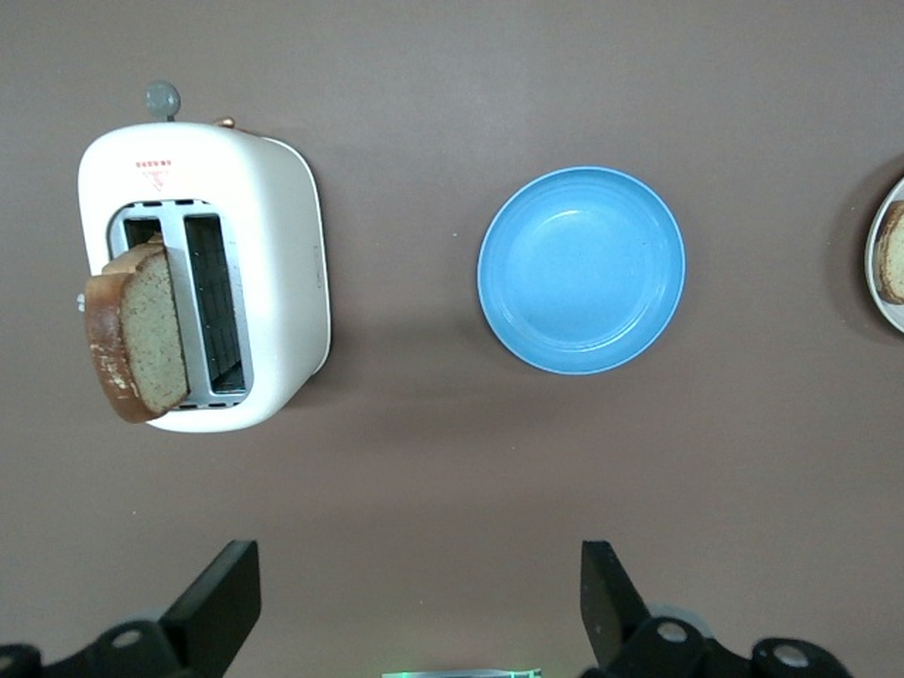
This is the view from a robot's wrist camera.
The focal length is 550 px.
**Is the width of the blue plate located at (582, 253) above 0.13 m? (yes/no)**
yes

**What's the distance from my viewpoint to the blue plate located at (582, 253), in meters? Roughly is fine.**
0.53 m

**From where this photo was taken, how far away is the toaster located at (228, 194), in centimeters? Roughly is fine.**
37 cm

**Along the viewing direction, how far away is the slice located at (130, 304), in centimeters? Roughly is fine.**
33 cm

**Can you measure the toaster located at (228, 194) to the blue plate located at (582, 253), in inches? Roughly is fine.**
13 in

